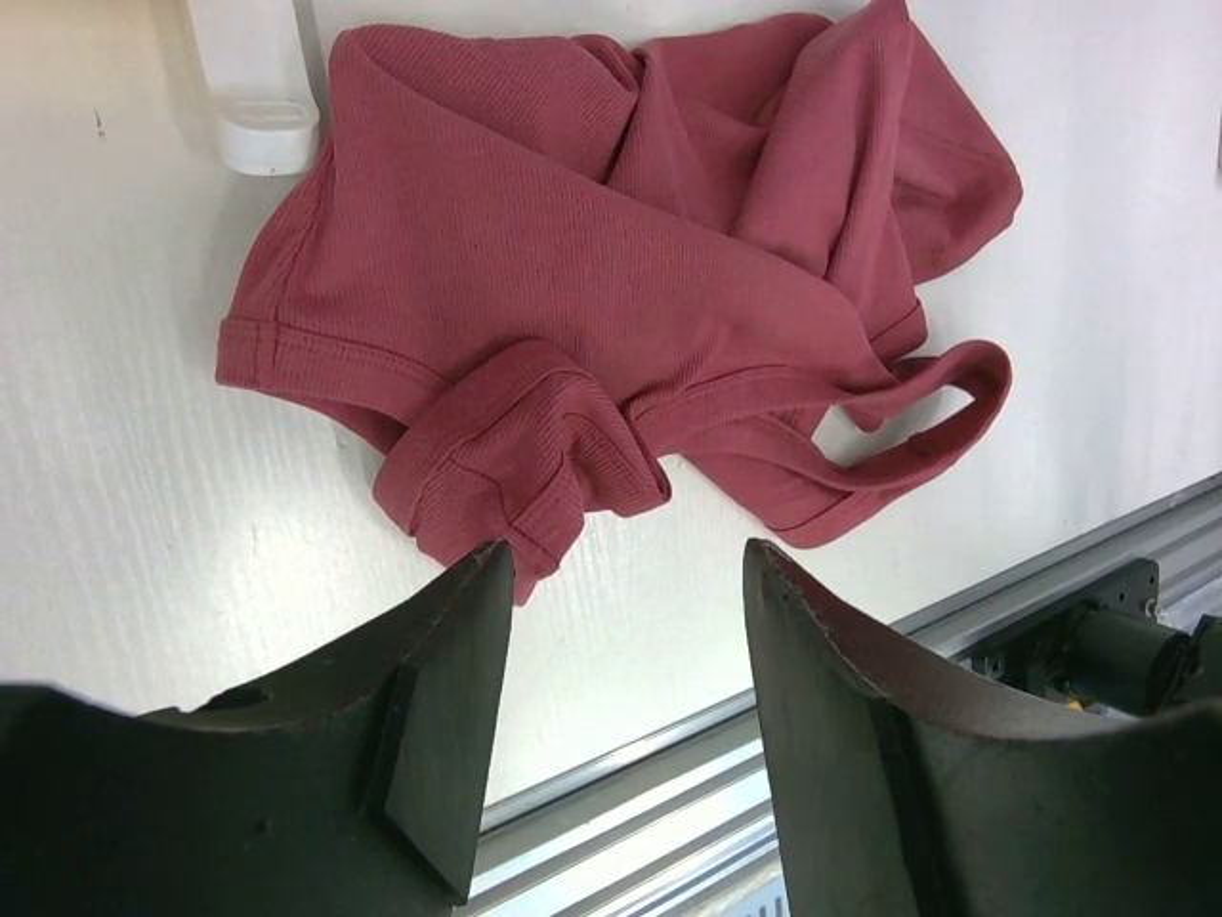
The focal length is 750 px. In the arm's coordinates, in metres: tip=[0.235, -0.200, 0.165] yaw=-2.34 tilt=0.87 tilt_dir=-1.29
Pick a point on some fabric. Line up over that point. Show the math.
Fabric: at (562, 262)
Going straight down, the gripper lands at: (463, 478)
Error right in the image ≈ 0.036 m
Error up in the image ≈ 0.069 m
Image right, in the arm's axes = (cos(yaw), sin(yaw)) = (cos(-2.34), sin(-2.34)) = (-0.696, -0.718)
Image up, in the arm's axes = (-sin(yaw), cos(yaw)) = (0.718, -0.696)
Move = error right · image right + error up · image up = 0.036 · (-0.696, -0.718) + 0.069 · (0.718, -0.696) = (0.024, -0.074) m
Goal = tip + move = (0.235, -0.200) + (0.024, -0.074) = (0.259, -0.274) m
Distance to move = √(0.024² + (-0.074)²) = 0.078 m
Lined up before moving (within 0.02 m)? 0.078 ≥ 0.02, so no
